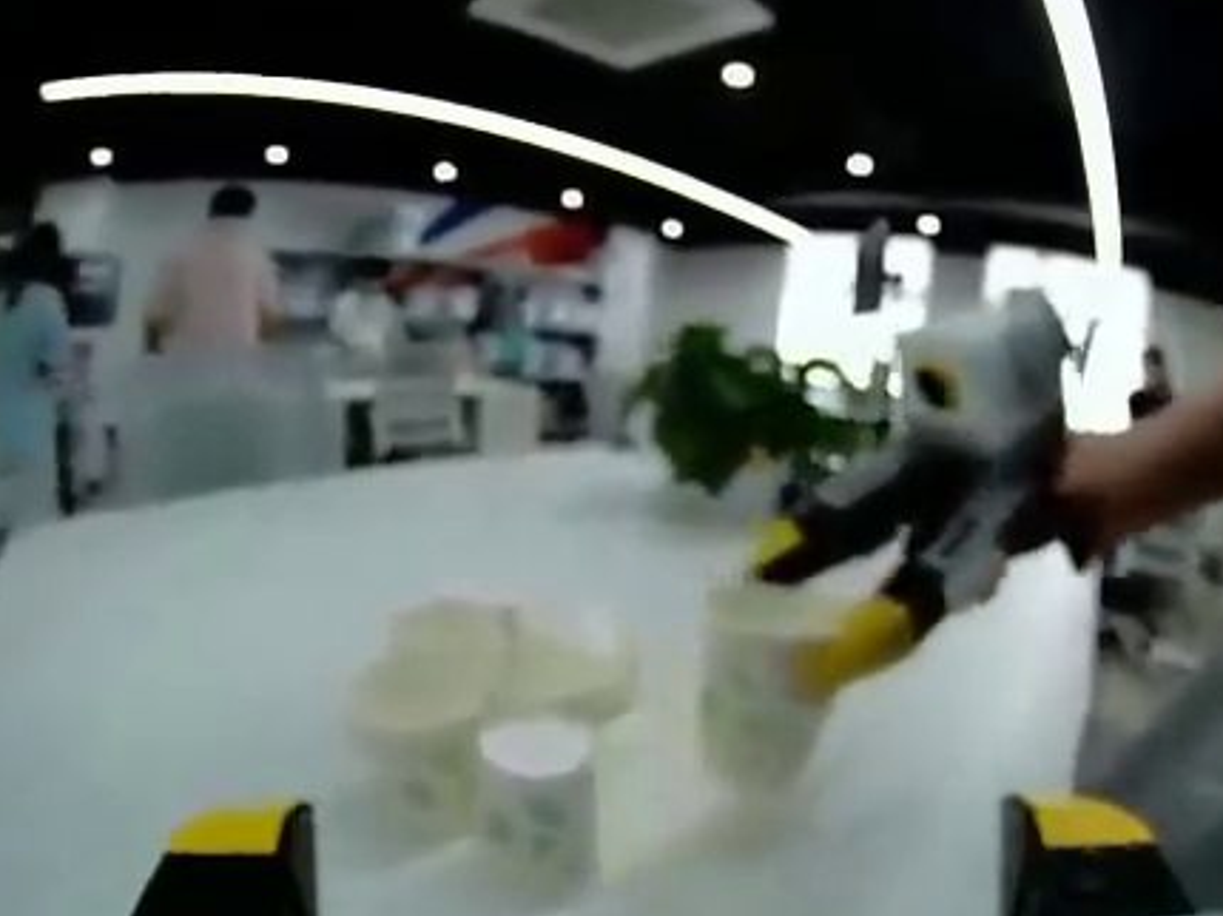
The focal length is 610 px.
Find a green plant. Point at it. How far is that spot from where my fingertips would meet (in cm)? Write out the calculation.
Where the fingertips would meet: pixel (629, 782), depth ≈ 12.4 cm
Green plant: pixel (729, 405), depth ≈ 83.3 cm
Forward = object depth - fingertip depth = 83.3 - 12.4 = 70.9 cm
Right of the fingertips ≈ 12.7 cm
Down from the fingertips ≈ -25.1 cm
Straight-line distance = √(forward² + right² + down²) = √(70.9² + 12.7² + (-25.1)²) = 76.3 cm
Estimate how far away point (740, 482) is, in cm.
91.7
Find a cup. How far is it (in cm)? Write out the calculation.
Pixel: (760, 718)
Opposite edges: (704, 679), (827, 700)
Span in pixels = √((827 - 704)² + (700 - 679)²) = 125 px
Physical span ≈ 5.4 cm
Depth = focal length · physical span / span in pixels = 610 · 5.4 / 125 = 26.4 cm
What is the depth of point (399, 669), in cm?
30.5
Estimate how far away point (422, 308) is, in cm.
491.4
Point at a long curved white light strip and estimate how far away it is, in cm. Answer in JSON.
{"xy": [755, 211], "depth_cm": 500.8}
